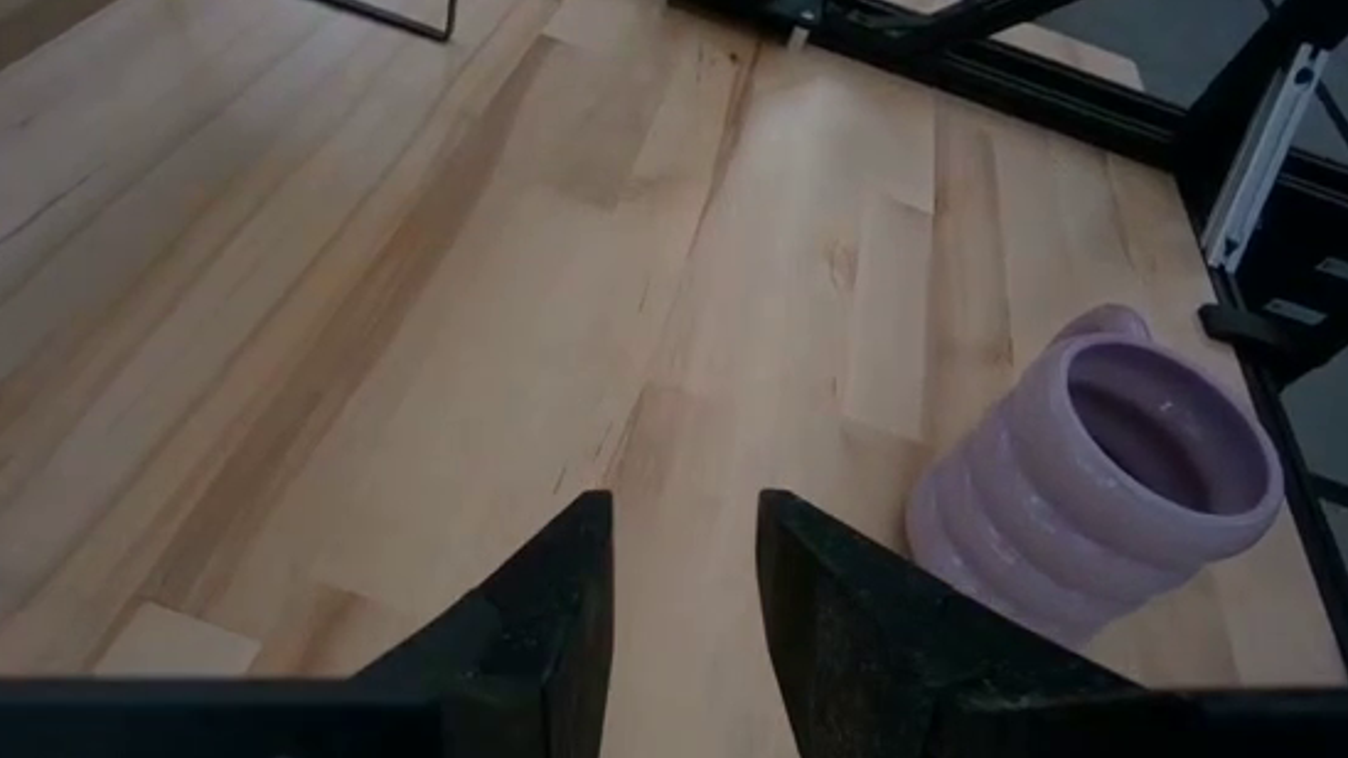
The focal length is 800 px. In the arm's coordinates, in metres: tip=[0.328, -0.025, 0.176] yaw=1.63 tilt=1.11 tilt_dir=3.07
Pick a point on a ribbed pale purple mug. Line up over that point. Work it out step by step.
Ribbed pale purple mug: at (1098, 476)
Going straight down, the gripper lands: below the picture
Error right in the picture ~ 0.159 m
Error up in the picture ~ 0.088 m
Picture right, in the arm's axes = (cos(yaw), sin(yaw)) = (cos(1.63), sin(1.63)) = (-0.059, 0.998)
Picture up, in the arm's axes = (-sin(yaw), cos(yaw)) = (-0.998, -0.059)
Move = error right * picture right + error up * picture up = 0.159 * (-0.059, 0.998) + 0.088 * (-0.998, -0.059) = (-0.097, 0.153) m
Target = tip + move = (0.328, -0.025) + (-0.097, 0.153) = (0.231, 0.128) m
Length of the move = sqrt((-0.097)**2 + 0.153**2) = 0.181 m
Already lined up (within 0.02 m)? 0.181 >= 0.02, so no
